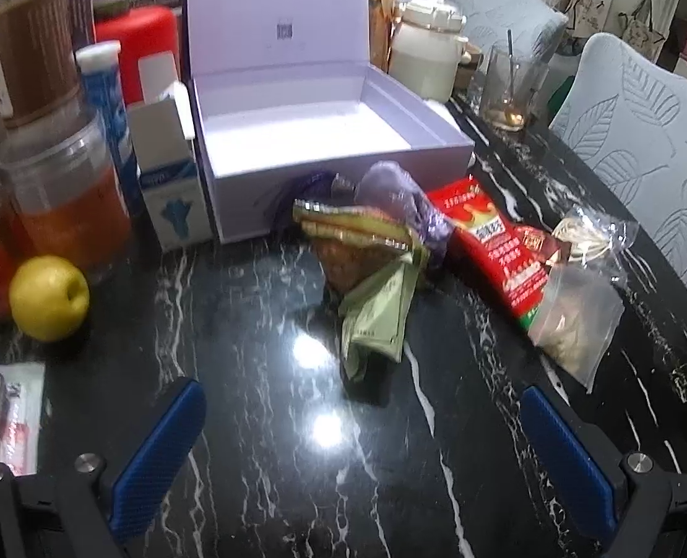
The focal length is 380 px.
Checking the spot at pixel 599,469 against the yellow apple at 48,298, the one with less depth is the spot at pixel 599,469.
The spot at pixel 453,314 is more remote from the camera than the spot at pixel 426,498 by 3.3 in.
From the camera's viewpoint, the closer of the spot at pixel 186,273 and the green sachet at 378,317 is the green sachet at 378,317.
The estimated depth of the spot at pixel 194,525 from the camera is 5.8 in.
In this image, the depth of the spot at pixel 533,406 is roughly 3.8 in.
